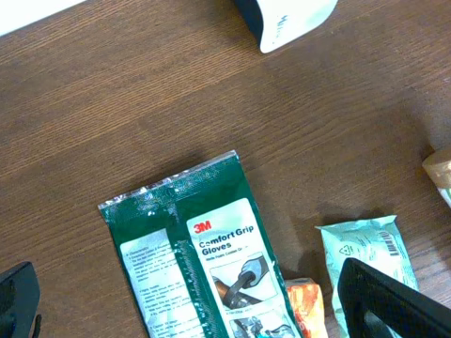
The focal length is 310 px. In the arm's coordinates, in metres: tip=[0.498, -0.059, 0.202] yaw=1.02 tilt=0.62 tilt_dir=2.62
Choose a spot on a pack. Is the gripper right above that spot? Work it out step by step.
Pack: at (199, 262)
Going straight down, the gripper lands at: (192, 241)
Gap right in the picture: about 0.007 m
Gap up in the picture: about -0.018 m
Picture right, in the arm's axes = (cos(yaw), sin(yaw)) = (cos(1.02), sin(1.02)) = (0.523, 0.852)
Picture up, in the arm's axes = (-sin(yaw), cos(yaw)) = (-0.852, 0.523)
Move = gap right * picture right + gap up * picture up = 0.007 * (0.523, 0.852) + (-0.018) * (-0.852, 0.523) = (0.019, -0.003) m
Target = tip + move = (0.498, -0.059) + (0.019, -0.003) = (0.517, -0.062) m
Length of the move = sqrt(0.019^2 + (-0.003)^2) = 0.019 m
Lined up (within 0.02 m)? 0.019 < 0.02, so yes
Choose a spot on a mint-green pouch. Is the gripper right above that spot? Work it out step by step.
Mint-green pouch: at (365, 239)
Going straight down, the gripper lands at: (192, 241)
Gap right in the picture: about 0.158 m
Gap up in the picture: about 0.003 m
Picture right, in the arm's axes = (cos(yaw), sin(yaw)) = (cos(1.02), sin(1.02)) = (0.523, 0.852)
Picture up, in the arm's axes = (-sin(yaw), cos(yaw)) = (-0.852, 0.523)
Move = gap right * picture right + gap up * picture up = 0.158 * (0.523, 0.852) + 0.003 * (-0.852, 0.523) = (0.080, 0.136) m
Target = tip + move = (0.498, -0.059) + (0.080, 0.136) = (0.578, 0.077) m
Length of the move = sqrt(0.080^2 + 0.136^2) = 0.158 m
Lined up (within 0.02 m)? 0.158 >= 0.02, so no
